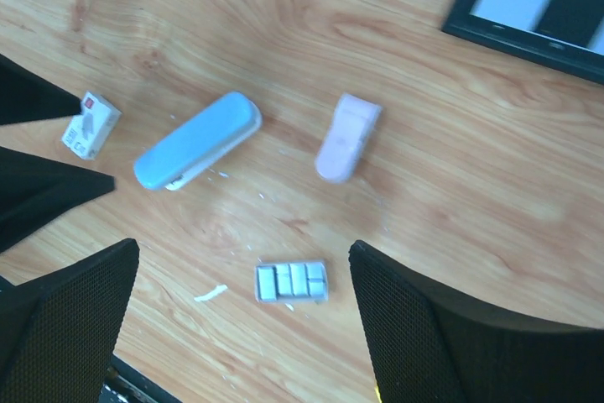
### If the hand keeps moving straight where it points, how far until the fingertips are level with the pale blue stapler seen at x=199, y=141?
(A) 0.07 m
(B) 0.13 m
B

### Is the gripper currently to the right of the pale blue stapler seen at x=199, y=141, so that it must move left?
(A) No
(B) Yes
B

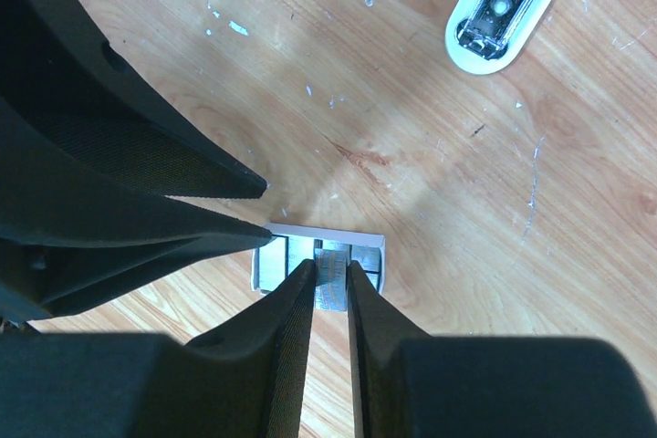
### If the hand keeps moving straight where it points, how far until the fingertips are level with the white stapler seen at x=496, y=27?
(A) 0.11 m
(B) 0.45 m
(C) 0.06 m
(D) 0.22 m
C

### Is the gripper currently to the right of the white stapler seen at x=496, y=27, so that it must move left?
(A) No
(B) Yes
A

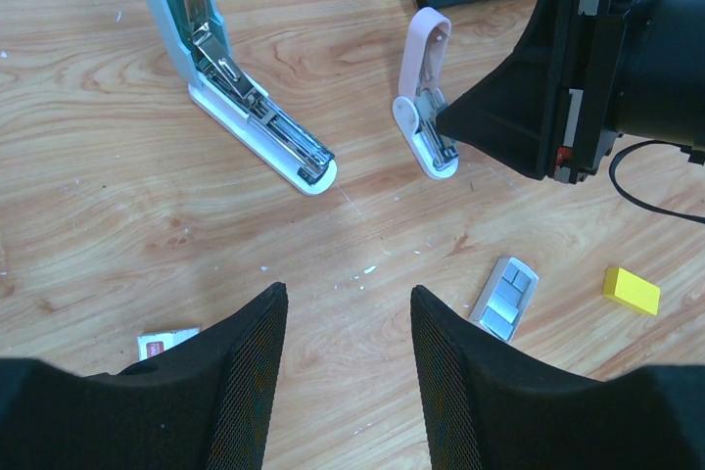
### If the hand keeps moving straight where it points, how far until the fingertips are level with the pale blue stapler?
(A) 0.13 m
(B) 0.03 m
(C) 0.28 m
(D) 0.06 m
A

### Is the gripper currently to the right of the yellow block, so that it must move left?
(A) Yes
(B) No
B

